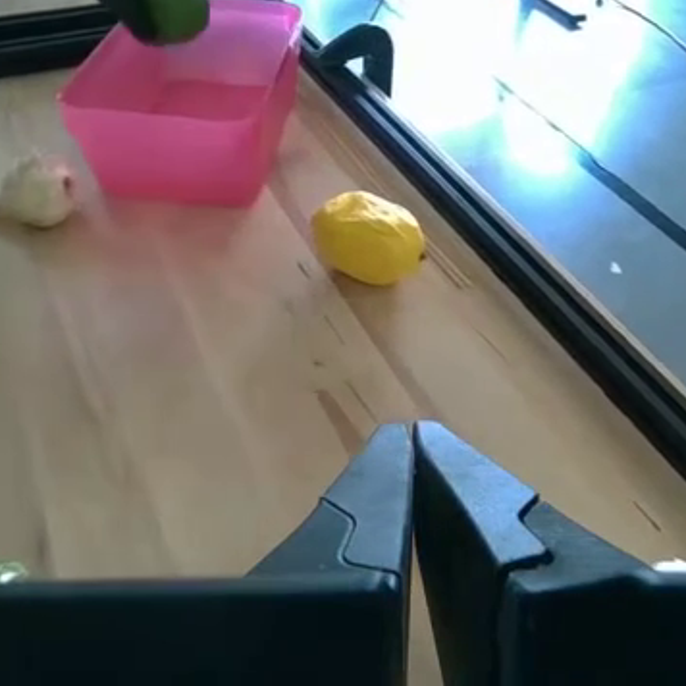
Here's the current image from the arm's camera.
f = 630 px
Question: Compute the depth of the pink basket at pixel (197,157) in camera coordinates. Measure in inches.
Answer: The depth is 15.3 in.

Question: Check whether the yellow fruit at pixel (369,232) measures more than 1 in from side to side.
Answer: yes

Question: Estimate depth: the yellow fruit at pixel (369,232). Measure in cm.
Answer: 34.7 cm or so.

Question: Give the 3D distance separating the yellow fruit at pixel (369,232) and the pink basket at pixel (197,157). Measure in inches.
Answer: Best guess: 4.9 in.

